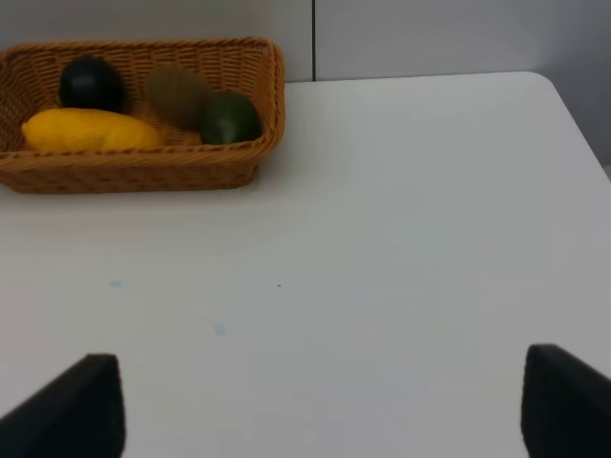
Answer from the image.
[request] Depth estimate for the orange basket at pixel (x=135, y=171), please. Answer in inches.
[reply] 18.9
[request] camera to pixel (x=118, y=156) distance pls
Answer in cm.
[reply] 45.5
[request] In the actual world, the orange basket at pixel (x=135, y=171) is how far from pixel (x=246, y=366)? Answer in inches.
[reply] 7.7
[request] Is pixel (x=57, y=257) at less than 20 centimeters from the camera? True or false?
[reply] false
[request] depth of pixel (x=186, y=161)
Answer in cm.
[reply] 46.0
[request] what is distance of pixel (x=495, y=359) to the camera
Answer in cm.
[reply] 38.8
